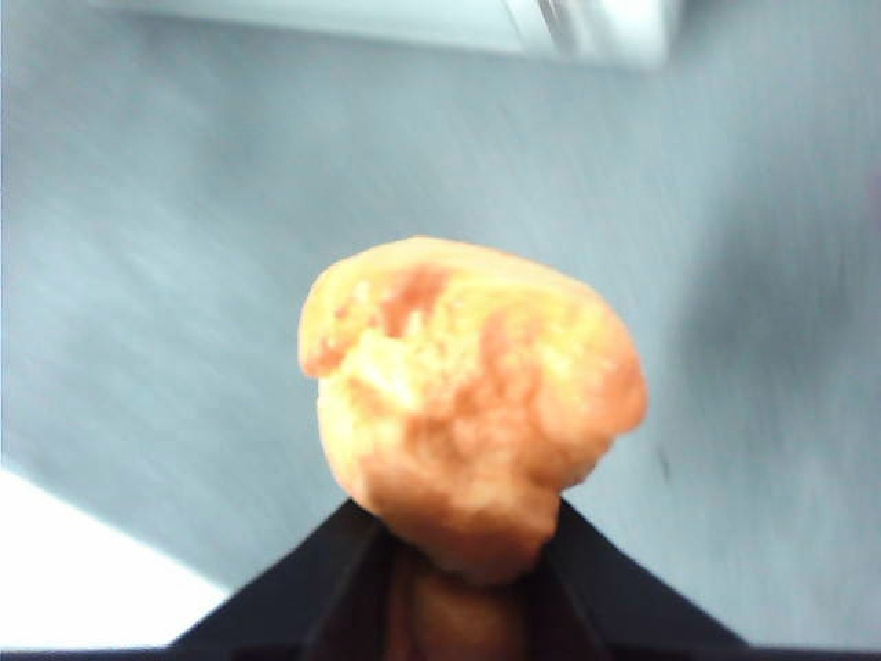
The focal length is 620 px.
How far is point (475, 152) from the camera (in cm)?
32.7
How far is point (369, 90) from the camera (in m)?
0.35
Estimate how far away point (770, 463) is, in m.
0.25
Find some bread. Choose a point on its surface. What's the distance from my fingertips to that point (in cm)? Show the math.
Where the fingertips would meet: at (456, 477), depth: about 12.3 cm
Bread: at (467, 391), depth: about 7.8 cm
Ahead = object depth - fingertip depth = 7.8 - 12.3 = -4.5 cm
Right of the fingertips: about 0.1 cm
Down from the fingertips: about -2.2 cm
Total distance = sqrt(ahead^2 + right^2 + down^2) = sqrt((-4.5)^2 + 0.1^2 + (-2.2)^2) = 5.0 cm
